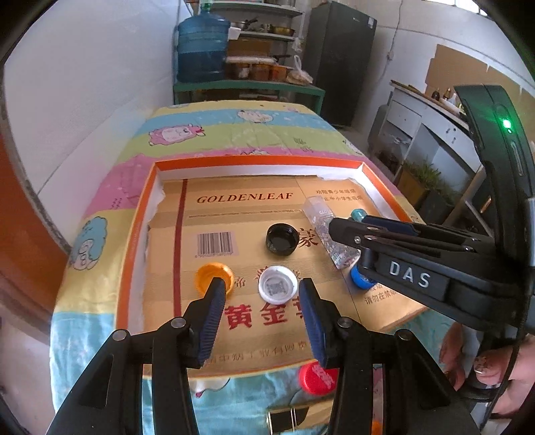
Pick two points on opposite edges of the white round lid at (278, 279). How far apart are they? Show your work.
Real size ≈ 3.2 cm
Endpoints: (278, 265), (278, 304)
Size in pixels = 304 − 265 = 39 px
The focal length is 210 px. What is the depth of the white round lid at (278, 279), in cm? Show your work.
Depth = focal length × real size ÷ size in pixels = 210 × 3.2 ÷ 39 = 17.2 cm
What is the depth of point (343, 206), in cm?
25.0
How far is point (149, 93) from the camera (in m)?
0.45
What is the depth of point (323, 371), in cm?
11.4
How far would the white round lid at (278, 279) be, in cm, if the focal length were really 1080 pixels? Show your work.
Depth = focal length × real size ÷ size in pixels = 1080 × 3.2 ÷ 39 = 88.6 cm
